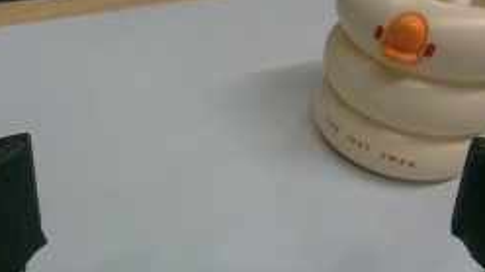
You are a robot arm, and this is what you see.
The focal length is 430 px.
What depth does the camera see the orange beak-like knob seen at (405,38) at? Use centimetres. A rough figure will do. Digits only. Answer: 18
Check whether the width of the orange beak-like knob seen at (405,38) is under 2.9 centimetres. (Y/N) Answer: Y.
